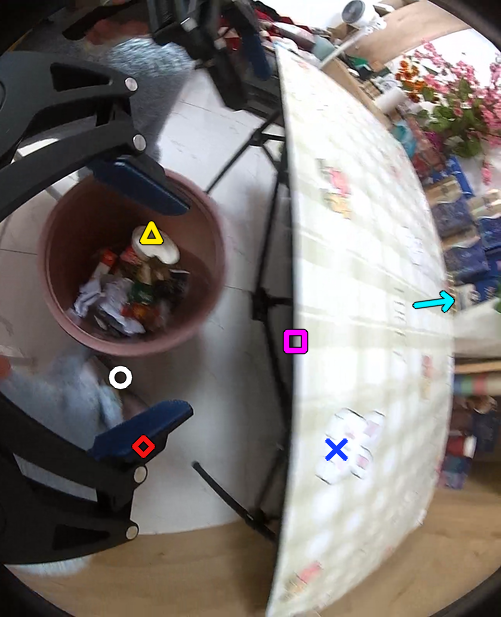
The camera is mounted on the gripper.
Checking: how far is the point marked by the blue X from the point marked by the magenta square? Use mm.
105 mm
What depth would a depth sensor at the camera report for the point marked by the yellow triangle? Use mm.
392 mm
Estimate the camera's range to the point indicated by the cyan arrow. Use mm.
599 mm
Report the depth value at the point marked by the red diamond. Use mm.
71 mm
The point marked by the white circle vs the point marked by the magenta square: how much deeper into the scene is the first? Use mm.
342 mm
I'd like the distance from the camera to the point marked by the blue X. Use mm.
169 mm
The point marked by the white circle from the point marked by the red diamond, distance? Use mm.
536 mm
